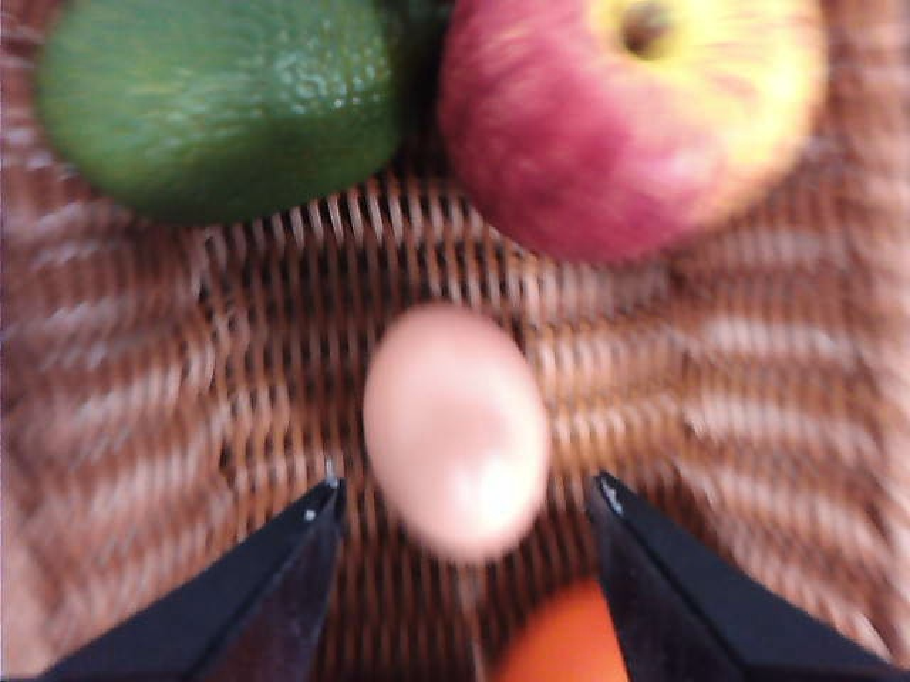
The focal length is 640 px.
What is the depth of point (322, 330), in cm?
17.7
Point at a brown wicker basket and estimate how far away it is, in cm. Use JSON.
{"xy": [185, 365], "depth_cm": 16.8}
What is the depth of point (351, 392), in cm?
18.0
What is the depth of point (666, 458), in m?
0.186
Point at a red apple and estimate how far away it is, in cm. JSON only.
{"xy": [612, 127], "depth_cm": 10.6}
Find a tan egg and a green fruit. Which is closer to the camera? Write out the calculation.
Tan egg: at (457, 429), depth ≈ 14.2 cm
Green fruit: at (204, 110), depth ≈ 11.8 cm
Comparison: 11.8 < 14.2
Closer: green fruit
